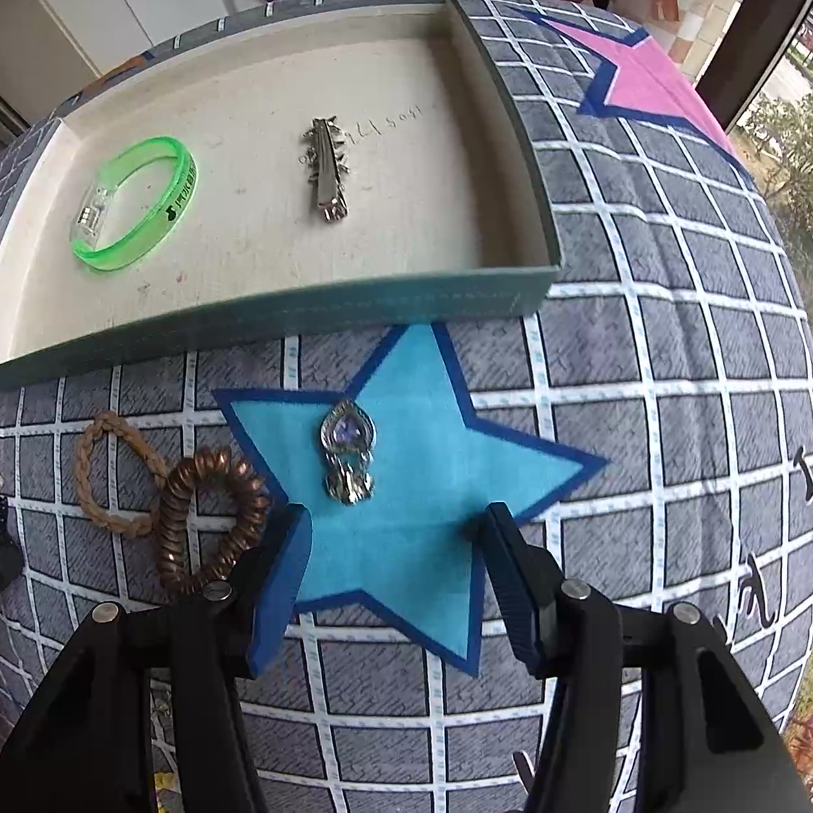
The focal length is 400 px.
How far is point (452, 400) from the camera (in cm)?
13.4
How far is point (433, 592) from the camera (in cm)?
12.5
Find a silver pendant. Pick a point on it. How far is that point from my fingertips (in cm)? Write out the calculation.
Where the fingertips would meet: at (397, 523), depth ≈ 12.9 cm
Silver pendant: at (348, 455), depth ≈ 13.1 cm
Ahead = object depth - fingertip depth = 13.1 - 12.9 = 0.2 cm
Right of the fingertips ≈ -1.6 cm
Down from the fingertips ≈ -2.3 cm
Distance = √(ahead² + right² + down²) = √(0.2² + (-1.6)² + (-2.3)²) = 2.8 cm
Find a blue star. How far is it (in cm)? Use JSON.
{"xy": [405, 542], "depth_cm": 12.8}
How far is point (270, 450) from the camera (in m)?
0.14
